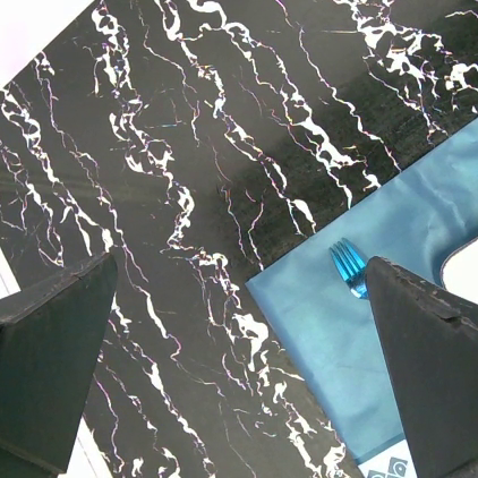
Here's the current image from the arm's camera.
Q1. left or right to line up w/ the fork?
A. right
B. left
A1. A.

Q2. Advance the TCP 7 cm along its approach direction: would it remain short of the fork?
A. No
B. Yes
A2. B.

